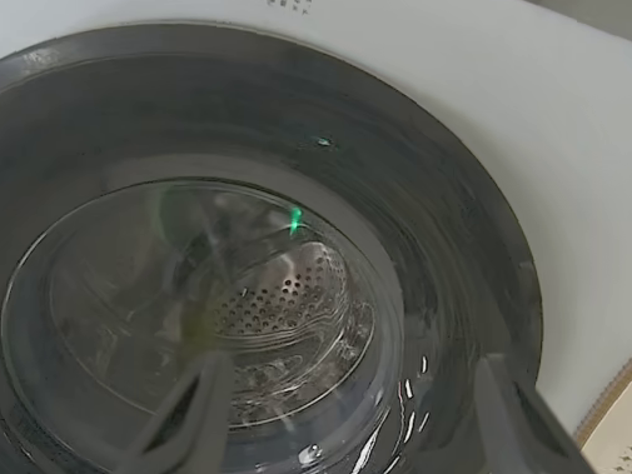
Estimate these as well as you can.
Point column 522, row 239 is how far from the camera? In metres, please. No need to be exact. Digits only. 0.39
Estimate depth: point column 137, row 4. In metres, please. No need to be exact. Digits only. 0.36
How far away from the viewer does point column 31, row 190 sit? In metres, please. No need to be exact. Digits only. 0.38
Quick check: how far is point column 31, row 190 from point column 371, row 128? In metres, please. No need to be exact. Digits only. 0.21
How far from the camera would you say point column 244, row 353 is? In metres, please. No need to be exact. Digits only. 0.52
